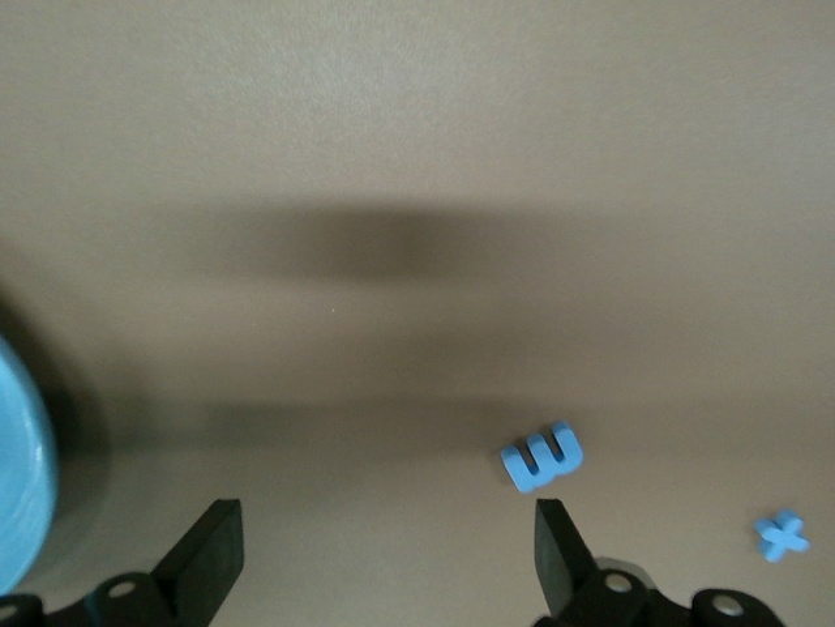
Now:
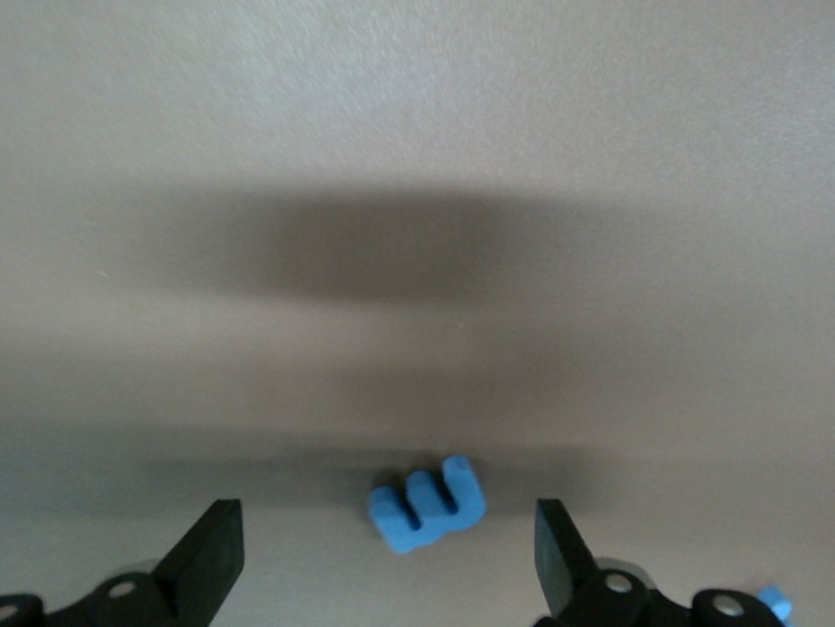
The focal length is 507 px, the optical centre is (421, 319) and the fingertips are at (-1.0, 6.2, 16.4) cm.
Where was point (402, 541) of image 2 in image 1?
[526, 483]
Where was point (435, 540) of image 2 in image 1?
[549, 481]
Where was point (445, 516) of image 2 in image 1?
[555, 463]
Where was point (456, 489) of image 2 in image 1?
[562, 444]
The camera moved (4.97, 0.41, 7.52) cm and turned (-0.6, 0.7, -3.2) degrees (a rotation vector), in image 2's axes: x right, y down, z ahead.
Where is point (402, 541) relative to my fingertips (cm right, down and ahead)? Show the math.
In image 1: (526, 483)
Lens distortion: small
Without the rotation = (526, 483) rotated by (0.6, -0.7, 3.2) degrees = (510, 482)
Disparity in x = 510 - 402 = 108 px
Pixels from centre = 510 - 421 = 89 px
Depth = (focal length × move right - pixels from centre × move ahead) / disparity = (507 × 4.97 - 89 × 7.52) / 108 = (2519.79 - 669.28) / 108 = 1850.51 / 108 = 17.1 cm
Right of the camera = (x - centre x) × depth / focal length = (402 - 421) × 17.1 / 507 = -0.6 cm
Down from the camera = (y - centre y) × depth / focal length = (541 - 319) × 17.1 / 507 = 7.5 cm
Offset = (right, down, depth) - fingertips = (-0.6, 7.5, 17.1) - (-1.0, 6.2, 16.4) = (0.4, 1.3, 0.7) cm
Between the fingers? maybe
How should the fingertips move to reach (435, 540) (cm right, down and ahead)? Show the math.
In image 1: (549, 481)
Lens distortion: small
Without the rotation = (549, 481) rotated by (0.6, -0.7, 3.2) degrees = (533, 481)
Disparity in x = 533 - 435 = 98 px
Pixels from centre = 533 - 421 = 112 px
Depth = (focal length × move right - pixels from centre × move ahead) / disparity = (507 × 4.97 - 112 × 7.52) / 98 = (2519.79 - 842.24) / 98 = 1677.55 / 98 = 17.1 cm
Right of the camera = (x - centre x) × depth / focal length = (435 - 421) × 17.1 / 507 = 0.5 cm
Down from the camera = (y - centre y) × depth / focal length = (540 - 319) × 17.1 / 507 = 7.5 cm
Offset = (right, down, depth) - fingertips = (0.5, 7.5, 17.1) - (-1.0, 6.2, 16.4) = (1.5, 1.3, 0.7) cm
Between the fingers? maybe
